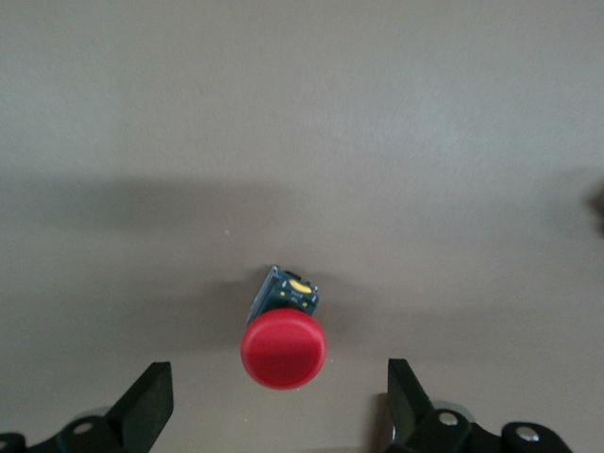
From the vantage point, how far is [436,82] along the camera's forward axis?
0.714 ft

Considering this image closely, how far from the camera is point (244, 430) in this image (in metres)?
0.248

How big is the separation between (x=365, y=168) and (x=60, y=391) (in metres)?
0.239

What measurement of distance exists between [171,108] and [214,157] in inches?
1.43

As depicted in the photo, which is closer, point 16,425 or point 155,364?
point 155,364

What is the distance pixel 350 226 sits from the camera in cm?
22.9

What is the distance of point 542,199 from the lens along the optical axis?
0.236 meters

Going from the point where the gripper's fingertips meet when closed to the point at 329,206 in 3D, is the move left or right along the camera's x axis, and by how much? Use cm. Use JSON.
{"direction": "right", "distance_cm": 2.6}

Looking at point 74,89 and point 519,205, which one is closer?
point 74,89

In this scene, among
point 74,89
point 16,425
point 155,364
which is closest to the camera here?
point 155,364

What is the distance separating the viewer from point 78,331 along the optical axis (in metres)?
0.226

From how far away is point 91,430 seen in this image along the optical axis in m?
0.101

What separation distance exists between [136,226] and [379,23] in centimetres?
18.6

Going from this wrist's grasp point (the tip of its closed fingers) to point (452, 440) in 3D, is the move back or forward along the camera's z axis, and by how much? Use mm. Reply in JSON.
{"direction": "back", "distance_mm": 69}

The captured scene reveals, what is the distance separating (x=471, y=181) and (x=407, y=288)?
0.079 metres

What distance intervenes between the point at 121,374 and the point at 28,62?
0.624ft

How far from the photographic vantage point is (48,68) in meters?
0.199

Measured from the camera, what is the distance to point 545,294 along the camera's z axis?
0.816 ft

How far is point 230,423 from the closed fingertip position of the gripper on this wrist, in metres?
0.114

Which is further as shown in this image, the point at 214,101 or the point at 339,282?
the point at 339,282

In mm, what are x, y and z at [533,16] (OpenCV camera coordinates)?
(136, -127, 215)

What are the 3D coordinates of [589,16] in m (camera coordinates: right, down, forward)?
(0.170, -0.128, 0.218)

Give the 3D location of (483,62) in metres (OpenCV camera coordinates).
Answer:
(0.107, -0.101, 0.218)

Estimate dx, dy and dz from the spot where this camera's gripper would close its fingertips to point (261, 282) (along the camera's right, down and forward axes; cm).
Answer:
(-1.7, -3.0, 6.6)

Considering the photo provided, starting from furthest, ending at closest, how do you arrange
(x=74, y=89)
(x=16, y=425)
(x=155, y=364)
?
(x=16, y=425), (x=74, y=89), (x=155, y=364)

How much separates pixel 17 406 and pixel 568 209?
378mm

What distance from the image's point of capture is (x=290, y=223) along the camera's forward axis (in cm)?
22.5
